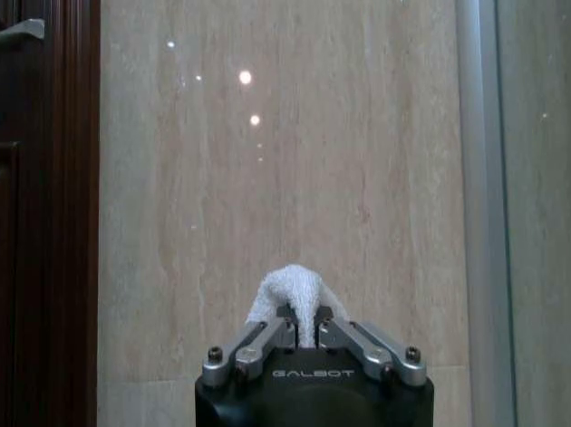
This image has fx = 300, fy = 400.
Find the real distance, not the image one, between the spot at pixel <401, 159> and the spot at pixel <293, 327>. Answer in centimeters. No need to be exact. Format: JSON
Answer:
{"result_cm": 31}
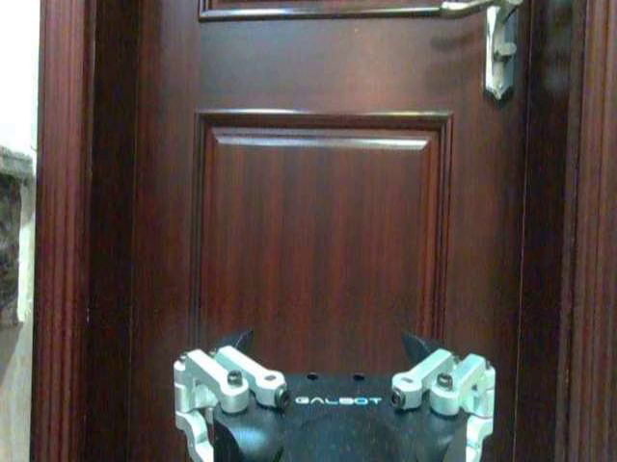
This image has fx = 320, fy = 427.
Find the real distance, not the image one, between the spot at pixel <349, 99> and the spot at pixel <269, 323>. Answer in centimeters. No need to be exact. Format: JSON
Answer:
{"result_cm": 32}
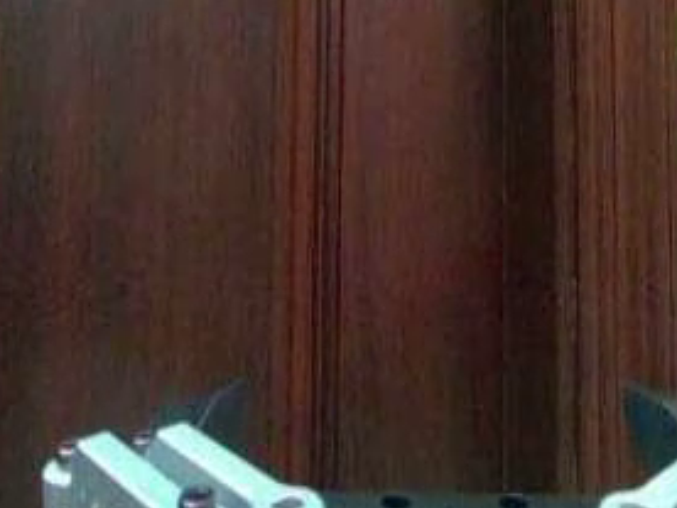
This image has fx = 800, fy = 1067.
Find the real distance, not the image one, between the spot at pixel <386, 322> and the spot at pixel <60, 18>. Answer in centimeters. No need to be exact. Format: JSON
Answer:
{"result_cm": 26}
